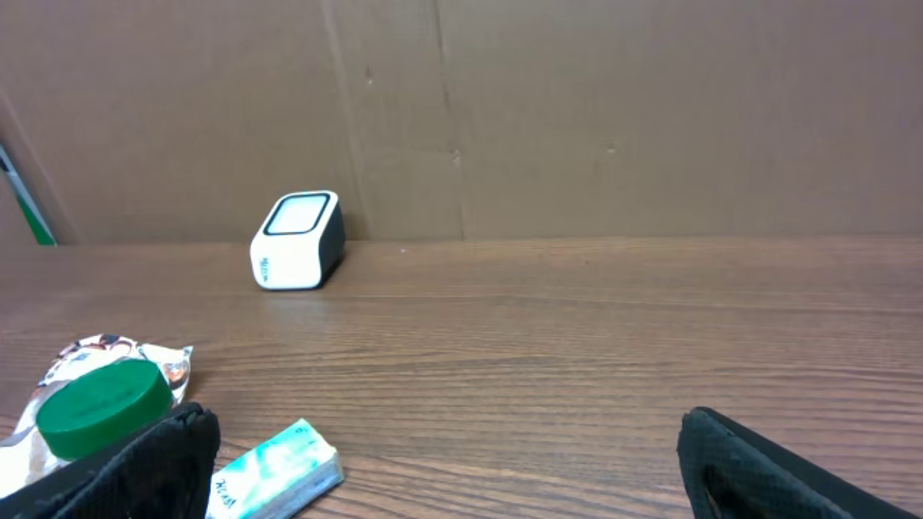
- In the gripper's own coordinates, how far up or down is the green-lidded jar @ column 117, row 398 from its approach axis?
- down: 12.5 centimetres
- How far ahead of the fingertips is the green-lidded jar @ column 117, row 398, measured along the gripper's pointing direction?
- ~14.8 centimetres
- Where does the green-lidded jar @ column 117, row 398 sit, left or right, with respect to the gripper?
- left
